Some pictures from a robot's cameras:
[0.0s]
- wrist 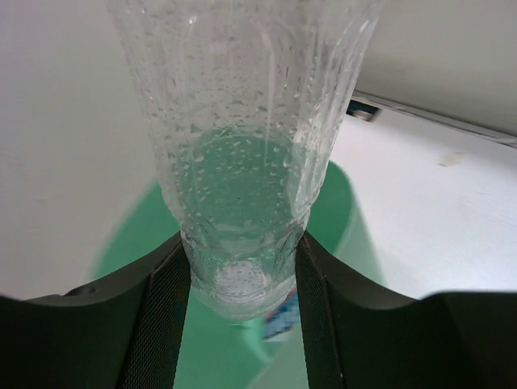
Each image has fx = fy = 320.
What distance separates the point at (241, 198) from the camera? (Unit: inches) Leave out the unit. 3.8
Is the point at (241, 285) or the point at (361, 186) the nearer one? point at (241, 285)
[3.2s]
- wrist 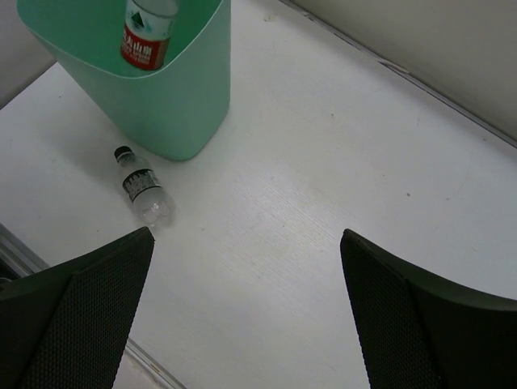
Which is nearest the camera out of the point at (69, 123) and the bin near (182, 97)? bin near (182, 97)
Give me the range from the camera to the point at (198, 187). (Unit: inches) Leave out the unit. 22.2
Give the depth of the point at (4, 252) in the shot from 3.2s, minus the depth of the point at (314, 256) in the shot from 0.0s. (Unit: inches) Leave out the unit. 16.2
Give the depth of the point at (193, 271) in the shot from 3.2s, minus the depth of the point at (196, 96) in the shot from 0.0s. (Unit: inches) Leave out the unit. 17.7
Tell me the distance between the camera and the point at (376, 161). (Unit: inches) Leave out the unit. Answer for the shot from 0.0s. 20.9
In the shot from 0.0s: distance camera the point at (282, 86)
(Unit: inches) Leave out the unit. 2.9
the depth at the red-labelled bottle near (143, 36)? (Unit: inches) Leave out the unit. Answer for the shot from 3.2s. 16.8
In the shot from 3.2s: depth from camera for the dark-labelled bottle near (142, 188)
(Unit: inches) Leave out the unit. 19.6
